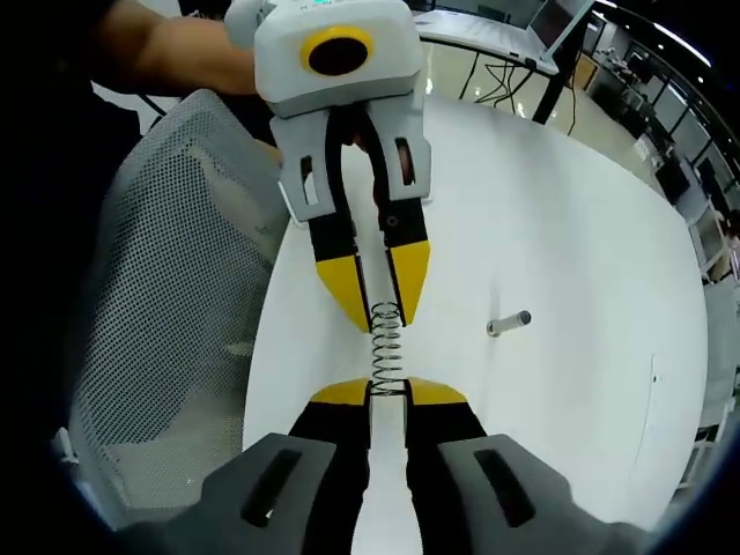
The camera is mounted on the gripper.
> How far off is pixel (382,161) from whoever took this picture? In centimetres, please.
11.7
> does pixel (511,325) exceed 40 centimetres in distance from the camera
no
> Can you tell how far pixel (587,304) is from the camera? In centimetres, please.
21.9
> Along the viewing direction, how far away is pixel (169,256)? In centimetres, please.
15.5
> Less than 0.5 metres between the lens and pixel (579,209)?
yes
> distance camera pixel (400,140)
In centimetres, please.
11.3
